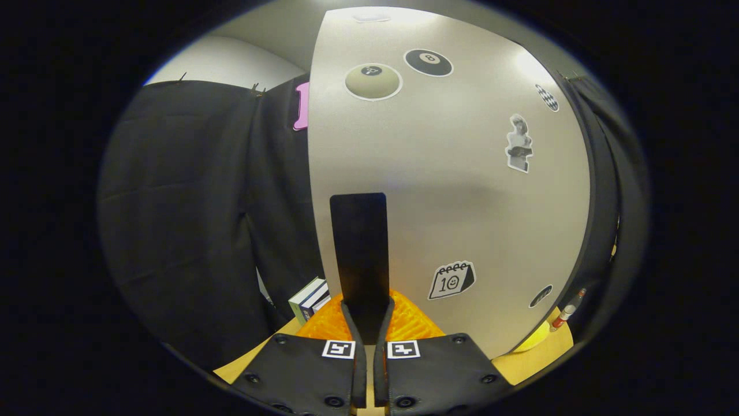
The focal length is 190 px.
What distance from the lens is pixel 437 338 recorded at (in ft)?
0.220

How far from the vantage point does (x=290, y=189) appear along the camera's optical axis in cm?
75.9

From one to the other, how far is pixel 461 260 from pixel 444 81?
18.3cm

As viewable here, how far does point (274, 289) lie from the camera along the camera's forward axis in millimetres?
877

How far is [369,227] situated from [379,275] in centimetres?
3.6

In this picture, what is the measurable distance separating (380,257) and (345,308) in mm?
46

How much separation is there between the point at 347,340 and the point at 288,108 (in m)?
0.992

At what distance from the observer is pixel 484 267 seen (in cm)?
15.1

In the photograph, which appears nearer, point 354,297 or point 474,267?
point 354,297

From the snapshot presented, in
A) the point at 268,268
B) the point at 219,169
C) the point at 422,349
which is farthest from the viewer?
the point at 268,268

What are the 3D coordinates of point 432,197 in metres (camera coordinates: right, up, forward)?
(0.043, 0.016, 0.137)

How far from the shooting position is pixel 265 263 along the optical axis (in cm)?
85.5

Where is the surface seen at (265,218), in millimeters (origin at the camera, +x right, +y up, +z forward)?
(-534, -14, 819)

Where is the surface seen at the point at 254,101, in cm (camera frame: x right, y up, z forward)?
(-70.2, 76.5, 74.2)

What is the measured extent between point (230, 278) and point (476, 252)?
99.5 cm

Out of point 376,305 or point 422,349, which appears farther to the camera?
point 376,305

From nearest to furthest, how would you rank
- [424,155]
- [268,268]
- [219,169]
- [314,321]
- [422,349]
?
1. [422,349]
2. [314,321]
3. [424,155]
4. [219,169]
5. [268,268]

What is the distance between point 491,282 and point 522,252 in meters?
0.048

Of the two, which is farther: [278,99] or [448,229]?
[278,99]

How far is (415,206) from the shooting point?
0.138 meters

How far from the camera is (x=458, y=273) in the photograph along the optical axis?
15.1 centimetres

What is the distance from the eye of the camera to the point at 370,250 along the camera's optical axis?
10.9cm

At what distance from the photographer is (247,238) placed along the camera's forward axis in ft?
2.644
